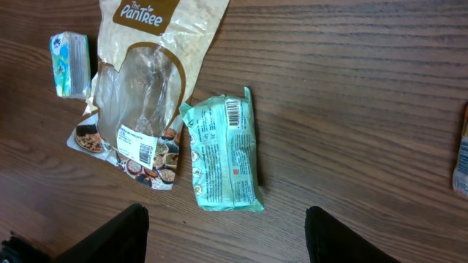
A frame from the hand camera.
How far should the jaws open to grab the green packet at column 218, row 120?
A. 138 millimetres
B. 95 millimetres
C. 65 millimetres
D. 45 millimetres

C.

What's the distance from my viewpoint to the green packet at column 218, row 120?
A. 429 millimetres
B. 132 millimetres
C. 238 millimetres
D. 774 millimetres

C.

